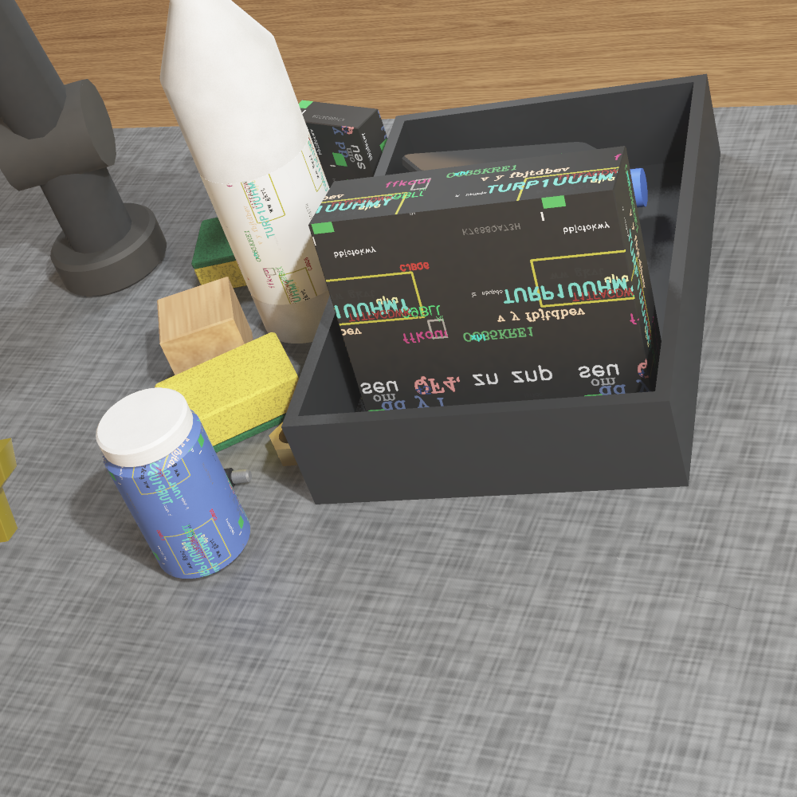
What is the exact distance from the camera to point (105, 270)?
1348 mm

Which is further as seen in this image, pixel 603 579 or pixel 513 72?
pixel 513 72

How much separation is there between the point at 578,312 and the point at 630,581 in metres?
0.187

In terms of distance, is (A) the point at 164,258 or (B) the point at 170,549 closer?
(B) the point at 170,549

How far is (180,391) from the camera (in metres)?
1.170

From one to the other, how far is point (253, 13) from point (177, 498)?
2.601m

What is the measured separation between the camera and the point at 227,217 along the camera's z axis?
117.0 centimetres

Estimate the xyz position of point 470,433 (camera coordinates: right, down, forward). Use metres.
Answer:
(0.047, 0.022, 1.009)

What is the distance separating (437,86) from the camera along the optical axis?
2.966 metres

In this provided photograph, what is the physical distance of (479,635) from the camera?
3.139 feet

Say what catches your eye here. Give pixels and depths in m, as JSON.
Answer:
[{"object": "box", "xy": [492, 281], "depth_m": 1.033}, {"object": "sponge", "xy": [239, 390], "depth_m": 1.151}]

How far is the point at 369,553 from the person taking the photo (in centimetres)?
103.7

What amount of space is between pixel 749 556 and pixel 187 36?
20.42 inches

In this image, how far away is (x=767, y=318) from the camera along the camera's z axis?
1.103 metres

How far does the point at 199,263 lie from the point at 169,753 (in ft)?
1.578

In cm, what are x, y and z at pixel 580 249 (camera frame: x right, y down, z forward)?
(11.7, -9.6, 100.4)

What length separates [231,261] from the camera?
1300 millimetres

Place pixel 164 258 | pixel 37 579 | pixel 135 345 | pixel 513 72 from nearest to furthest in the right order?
1. pixel 37 579
2. pixel 135 345
3. pixel 164 258
4. pixel 513 72
